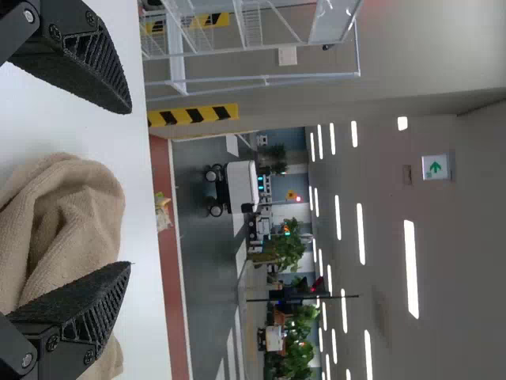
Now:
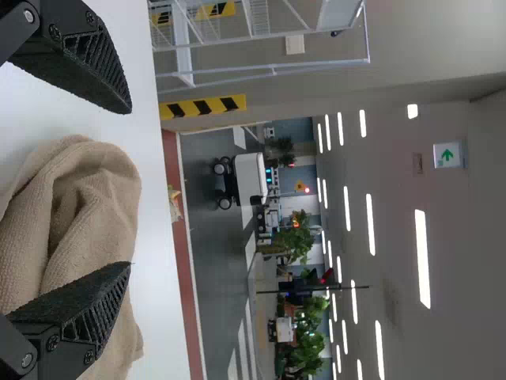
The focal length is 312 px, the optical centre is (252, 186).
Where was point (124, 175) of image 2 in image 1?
[108, 192]
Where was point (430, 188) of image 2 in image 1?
[419, 199]
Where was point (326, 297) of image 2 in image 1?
[317, 306]
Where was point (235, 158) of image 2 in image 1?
[227, 166]
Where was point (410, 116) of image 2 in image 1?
[400, 128]
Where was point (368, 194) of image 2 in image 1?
[358, 204]
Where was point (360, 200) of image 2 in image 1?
[351, 210]
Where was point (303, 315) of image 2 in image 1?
[293, 324]
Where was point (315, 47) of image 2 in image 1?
[308, 60]
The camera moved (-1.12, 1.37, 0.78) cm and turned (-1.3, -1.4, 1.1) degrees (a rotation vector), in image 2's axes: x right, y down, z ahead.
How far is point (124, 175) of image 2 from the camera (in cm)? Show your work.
In image 1: (108, 192)
Lens distortion: small
Without the rotation = (108, 192) rotated by (1.3, 1.4, -1.1) degrees = (117, 188)
Shift in y = 188 - 175 = 13 px
Pixels from centre = 188 - 186 = 2 px
Depth = (focal length * move down - pixels from centre * move ahead) / shift = (312 * 1.37 - 2 * 0.78) / 13 = (427.44 - 1.56) / 13 = 425.88 / 13 = 32.8 cm
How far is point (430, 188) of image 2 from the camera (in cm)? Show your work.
In image 1: (419, 199)
Lens distortion: small
Without the rotation = (419, 199) rotated by (1.3, 1.4, -1.1) degrees = (429, 189)
Shift in x = 429 - 430 = -1 px, too small to triangulate
Depth: about 362.0 cm
